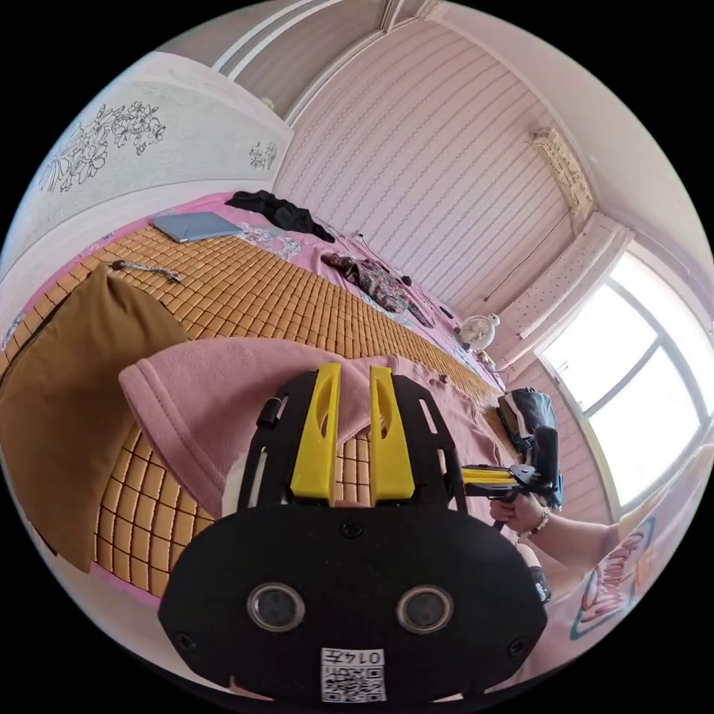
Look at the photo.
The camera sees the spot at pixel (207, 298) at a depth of 312mm.
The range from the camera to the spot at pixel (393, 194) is 1194mm.
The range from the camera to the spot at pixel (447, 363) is 814mm.
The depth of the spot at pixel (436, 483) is 61mm.
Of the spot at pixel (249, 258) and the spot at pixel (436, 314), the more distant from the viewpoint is the spot at pixel (436, 314).
